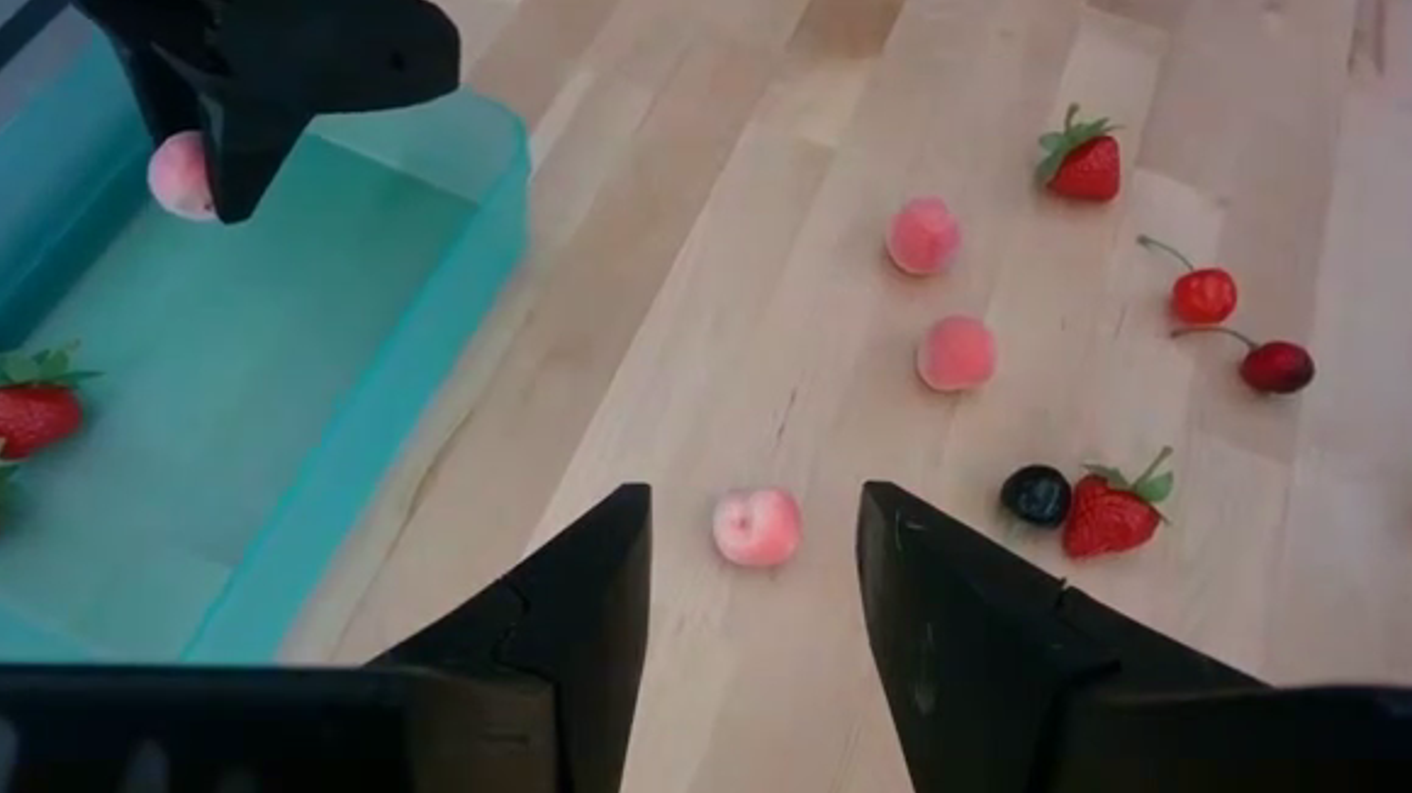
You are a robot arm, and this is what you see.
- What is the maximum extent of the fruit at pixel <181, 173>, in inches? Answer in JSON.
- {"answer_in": 1.2}
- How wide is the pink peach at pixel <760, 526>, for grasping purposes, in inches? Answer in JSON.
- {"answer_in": 1.3}
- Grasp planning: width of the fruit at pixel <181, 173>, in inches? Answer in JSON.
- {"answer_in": 0.8}
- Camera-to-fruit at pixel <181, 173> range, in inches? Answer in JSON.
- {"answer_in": 11.4}
